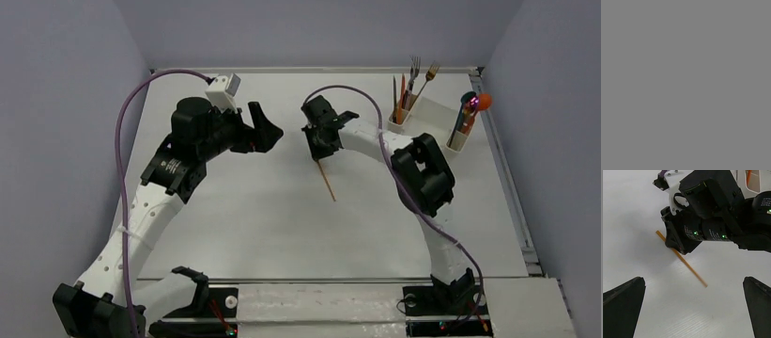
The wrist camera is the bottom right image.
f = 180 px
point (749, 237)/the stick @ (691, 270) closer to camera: point (749, 237)
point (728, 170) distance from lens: 25 cm
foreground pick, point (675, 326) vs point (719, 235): point (719, 235)
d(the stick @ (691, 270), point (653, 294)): 11 cm
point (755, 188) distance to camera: 47 cm
